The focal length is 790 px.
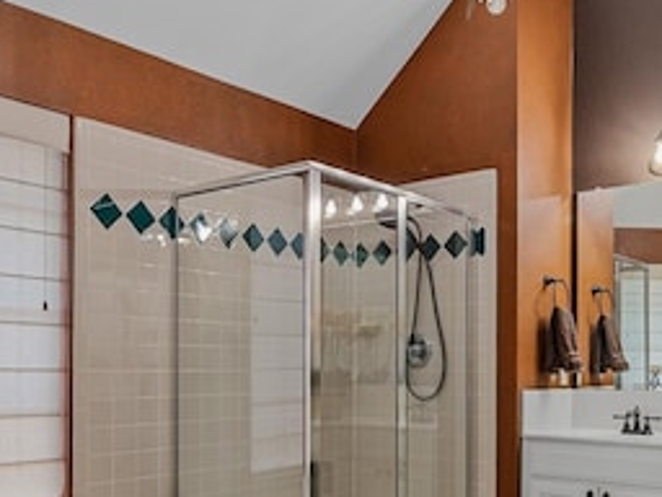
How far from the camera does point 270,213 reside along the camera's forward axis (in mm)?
3269

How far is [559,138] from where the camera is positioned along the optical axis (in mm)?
3956

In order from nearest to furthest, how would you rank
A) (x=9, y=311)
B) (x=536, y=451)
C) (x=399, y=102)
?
(x=9, y=311), (x=536, y=451), (x=399, y=102)

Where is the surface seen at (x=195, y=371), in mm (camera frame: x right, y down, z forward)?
(-564, 527, 3344)

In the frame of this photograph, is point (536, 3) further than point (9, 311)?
Yes

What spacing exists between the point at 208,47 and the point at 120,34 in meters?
0.38

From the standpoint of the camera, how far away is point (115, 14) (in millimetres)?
3234

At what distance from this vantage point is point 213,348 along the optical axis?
10.9 feet

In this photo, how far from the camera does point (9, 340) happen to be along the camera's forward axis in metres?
2.87

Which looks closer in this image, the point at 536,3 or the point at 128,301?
the point at 128,301

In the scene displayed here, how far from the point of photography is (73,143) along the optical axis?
3.14 metres

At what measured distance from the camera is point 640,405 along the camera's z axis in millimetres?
3566

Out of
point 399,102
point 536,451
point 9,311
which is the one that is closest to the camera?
point 9,311

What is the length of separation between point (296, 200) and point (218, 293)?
527 mm

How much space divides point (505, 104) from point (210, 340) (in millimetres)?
1720

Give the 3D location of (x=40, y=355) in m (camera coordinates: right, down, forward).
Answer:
(-1.05, 0.40, 2.95)

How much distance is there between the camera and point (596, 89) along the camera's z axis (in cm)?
399

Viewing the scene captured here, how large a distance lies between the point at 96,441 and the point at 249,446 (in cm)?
60

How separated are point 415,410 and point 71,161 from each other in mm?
1770

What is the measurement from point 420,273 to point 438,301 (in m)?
0.16

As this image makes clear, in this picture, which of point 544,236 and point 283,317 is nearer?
point 283,317

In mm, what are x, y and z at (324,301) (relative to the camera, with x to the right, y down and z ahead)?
(-19, 219, 3134)

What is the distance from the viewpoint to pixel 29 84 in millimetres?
3035
